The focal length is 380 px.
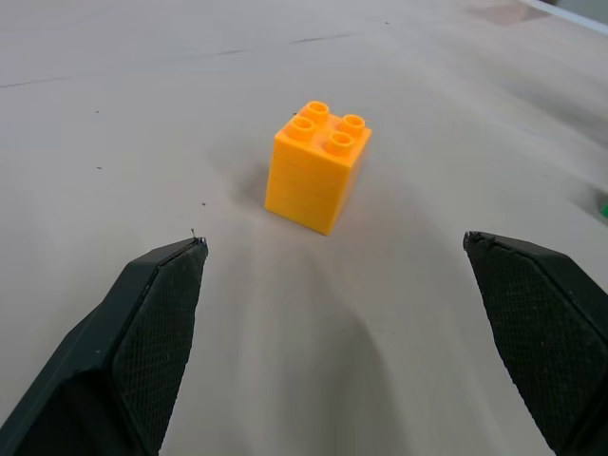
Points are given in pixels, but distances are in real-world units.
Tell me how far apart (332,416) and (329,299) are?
0.041 m

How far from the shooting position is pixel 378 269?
15.2 centimetres

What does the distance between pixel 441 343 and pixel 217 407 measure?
0.077m

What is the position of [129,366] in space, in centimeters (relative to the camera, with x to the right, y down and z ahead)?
(-2.8, 2.2, 5.9)

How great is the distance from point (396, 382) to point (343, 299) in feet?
0.111

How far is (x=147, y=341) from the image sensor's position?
6.5 cm

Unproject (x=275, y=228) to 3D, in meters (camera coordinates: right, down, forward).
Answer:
(-0.012, 0.000, 0.160)

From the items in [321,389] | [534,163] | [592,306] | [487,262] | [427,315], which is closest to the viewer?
[592,306]

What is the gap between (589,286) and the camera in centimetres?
6.6

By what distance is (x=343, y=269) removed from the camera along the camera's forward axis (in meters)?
0.149

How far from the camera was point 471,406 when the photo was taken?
11.5 cm

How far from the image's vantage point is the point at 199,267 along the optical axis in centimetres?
9.5

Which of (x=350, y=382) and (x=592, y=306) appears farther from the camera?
(x=350, y=382)

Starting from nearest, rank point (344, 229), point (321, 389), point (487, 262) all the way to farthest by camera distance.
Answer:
point (487, 262)
point (321, 389)
point (344, 229)

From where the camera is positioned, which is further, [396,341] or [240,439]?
[396,341]

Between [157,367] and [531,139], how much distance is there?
0.287 meters

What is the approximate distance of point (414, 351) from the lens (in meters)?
0.127

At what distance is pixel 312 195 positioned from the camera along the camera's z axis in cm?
14.8

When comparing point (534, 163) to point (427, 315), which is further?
point (534, 163)

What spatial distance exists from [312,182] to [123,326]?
96mm

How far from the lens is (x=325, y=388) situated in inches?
4.44

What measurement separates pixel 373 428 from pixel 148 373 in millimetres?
71

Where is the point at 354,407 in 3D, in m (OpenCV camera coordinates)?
(0.015, 0.053, 0.110)
